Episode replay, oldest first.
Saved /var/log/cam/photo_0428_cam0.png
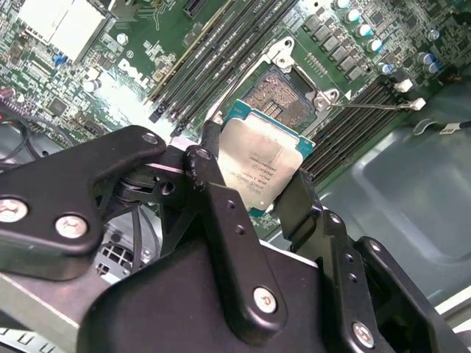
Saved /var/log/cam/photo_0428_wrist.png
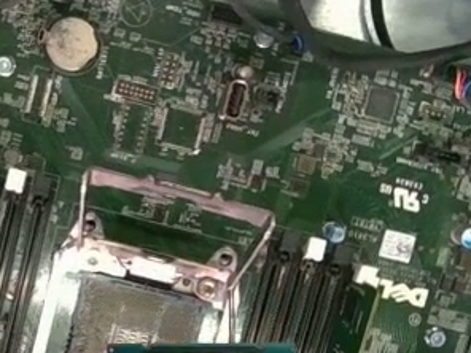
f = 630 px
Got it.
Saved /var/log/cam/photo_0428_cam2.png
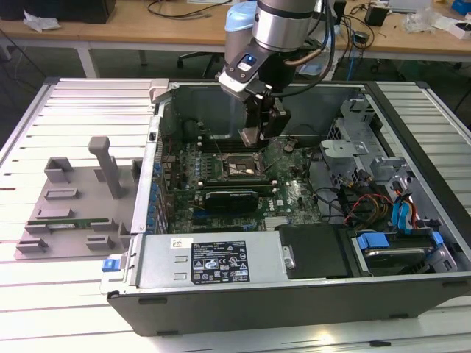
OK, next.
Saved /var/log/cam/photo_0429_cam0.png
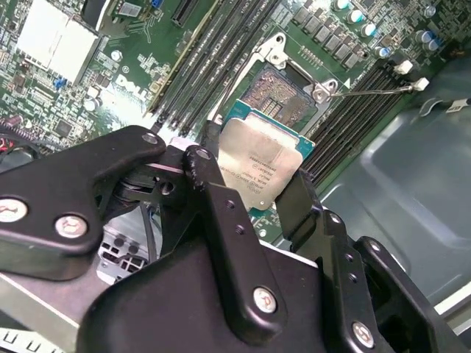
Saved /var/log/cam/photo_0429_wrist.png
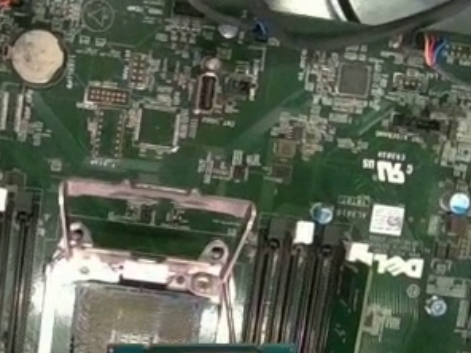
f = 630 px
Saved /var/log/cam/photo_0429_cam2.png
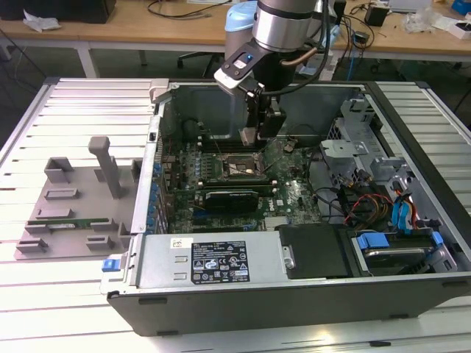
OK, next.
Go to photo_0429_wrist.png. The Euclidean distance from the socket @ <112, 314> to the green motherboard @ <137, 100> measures 0.086 m.
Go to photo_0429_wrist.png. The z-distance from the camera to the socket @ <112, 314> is 0.248 m.
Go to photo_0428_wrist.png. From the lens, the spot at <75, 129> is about 0.245 m away.
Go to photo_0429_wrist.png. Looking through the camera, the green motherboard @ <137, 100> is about 0.247 m away.
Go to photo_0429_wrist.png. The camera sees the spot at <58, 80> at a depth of 0.241 m.
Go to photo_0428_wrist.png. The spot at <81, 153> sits 0.246 m from the camera.
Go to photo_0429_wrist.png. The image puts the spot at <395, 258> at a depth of 0.267 m.
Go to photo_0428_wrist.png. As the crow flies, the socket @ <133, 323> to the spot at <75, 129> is 0.081 m.
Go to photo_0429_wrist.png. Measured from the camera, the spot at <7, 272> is 0.243 m away.
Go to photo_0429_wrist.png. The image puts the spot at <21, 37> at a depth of 0.232 m.
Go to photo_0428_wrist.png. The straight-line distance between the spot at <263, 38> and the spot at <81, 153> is 0.085 m.
